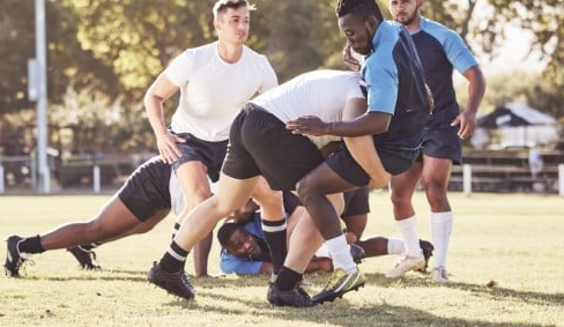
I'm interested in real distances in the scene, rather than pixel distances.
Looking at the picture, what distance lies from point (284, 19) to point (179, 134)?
39.9 m

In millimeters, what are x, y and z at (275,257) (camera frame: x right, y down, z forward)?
(-45, 662, 9583)

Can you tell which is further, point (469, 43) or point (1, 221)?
point (469, 43)

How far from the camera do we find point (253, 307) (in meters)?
8.40

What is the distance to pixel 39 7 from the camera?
4311 centimetres

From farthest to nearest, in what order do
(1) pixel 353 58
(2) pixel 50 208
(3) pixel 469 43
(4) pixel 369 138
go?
(3) pixel 469 43 > (2) pixel 50 208 > (1) pixel 353 58 > (4) pixel 369 138

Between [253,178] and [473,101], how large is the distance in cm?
253

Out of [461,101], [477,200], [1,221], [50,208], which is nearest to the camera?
[1,221]

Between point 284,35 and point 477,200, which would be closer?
point 477,200

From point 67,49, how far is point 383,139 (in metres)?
47.9

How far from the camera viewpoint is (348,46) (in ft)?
30.9

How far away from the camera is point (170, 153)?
9.93 m

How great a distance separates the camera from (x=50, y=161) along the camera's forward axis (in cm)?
4899

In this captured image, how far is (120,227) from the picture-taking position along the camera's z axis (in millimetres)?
11039

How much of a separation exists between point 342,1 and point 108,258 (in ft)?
19.3

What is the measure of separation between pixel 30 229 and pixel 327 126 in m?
12.2

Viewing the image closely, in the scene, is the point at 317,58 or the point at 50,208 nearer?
the point at 50,208

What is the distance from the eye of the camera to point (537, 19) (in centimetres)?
4764

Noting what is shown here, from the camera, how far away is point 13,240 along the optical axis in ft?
36.2

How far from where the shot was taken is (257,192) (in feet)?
30.8

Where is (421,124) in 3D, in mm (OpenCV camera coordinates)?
(850, -240, 8257)

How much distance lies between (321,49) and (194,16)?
16.5 ft

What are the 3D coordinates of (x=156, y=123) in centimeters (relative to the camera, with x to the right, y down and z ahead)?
(-92, -30, 991)
